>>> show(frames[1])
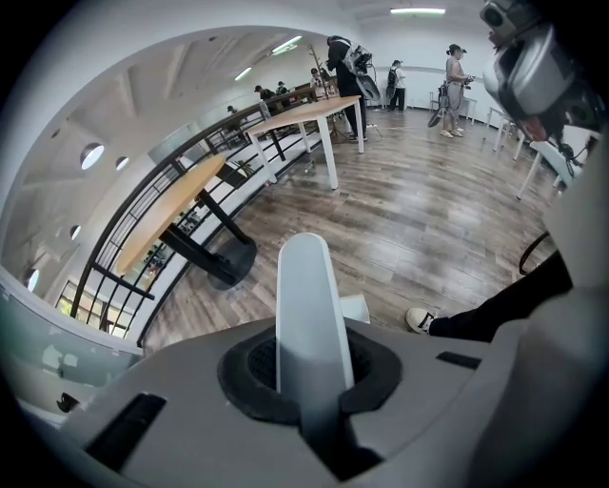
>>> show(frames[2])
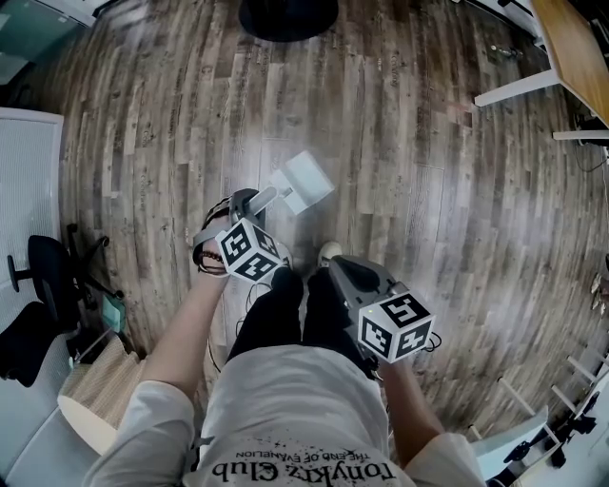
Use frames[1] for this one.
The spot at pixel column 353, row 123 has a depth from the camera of 1.81 metres.
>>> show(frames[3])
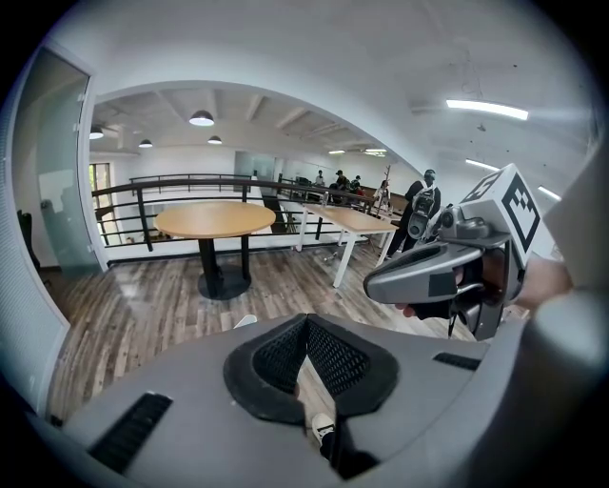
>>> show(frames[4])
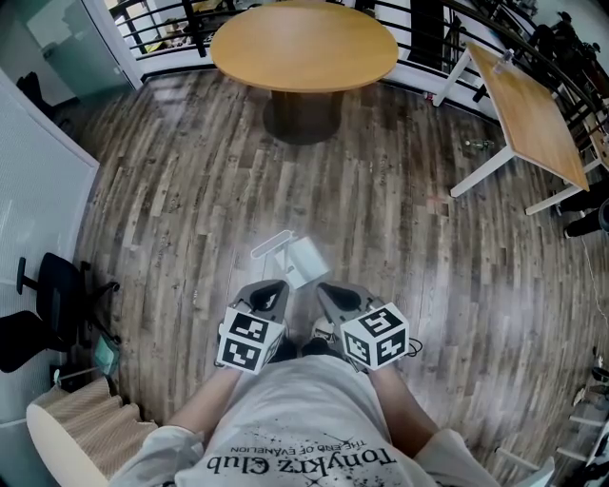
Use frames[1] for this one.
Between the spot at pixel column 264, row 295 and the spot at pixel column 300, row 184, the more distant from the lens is the spot at pixel column 300, row 184.
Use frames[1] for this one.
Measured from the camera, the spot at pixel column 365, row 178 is 1.39 metres away.
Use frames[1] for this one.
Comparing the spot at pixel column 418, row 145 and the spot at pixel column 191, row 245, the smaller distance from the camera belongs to the spot at pixel column 191, row 245.
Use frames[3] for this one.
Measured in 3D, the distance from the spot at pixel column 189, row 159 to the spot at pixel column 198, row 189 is 1.47 metres.
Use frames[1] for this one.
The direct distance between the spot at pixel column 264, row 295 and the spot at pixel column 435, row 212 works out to 1.49 metres.
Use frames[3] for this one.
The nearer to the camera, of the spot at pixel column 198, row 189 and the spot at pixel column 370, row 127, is the spot at pixel column 370, row 127.
